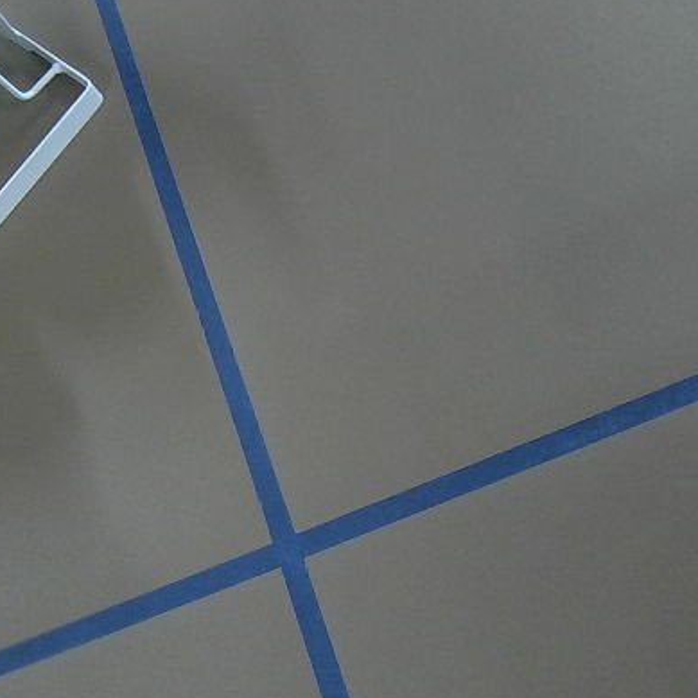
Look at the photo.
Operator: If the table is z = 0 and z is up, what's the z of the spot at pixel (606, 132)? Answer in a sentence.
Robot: It's 0.0 centimeters up.
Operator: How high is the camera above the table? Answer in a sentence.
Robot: It's 34.2 centimeters up.
